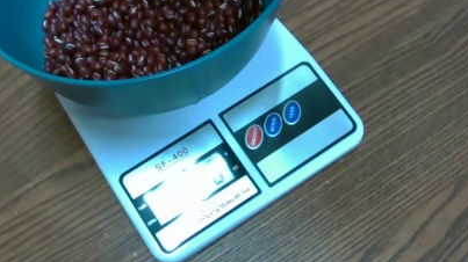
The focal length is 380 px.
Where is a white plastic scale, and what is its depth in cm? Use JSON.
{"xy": [199, 162], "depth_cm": 23.0}
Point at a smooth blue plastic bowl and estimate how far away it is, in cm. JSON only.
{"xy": [6, 0], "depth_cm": 20.7}
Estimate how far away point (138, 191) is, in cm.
22.8
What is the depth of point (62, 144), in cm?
26.2
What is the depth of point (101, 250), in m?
0.237
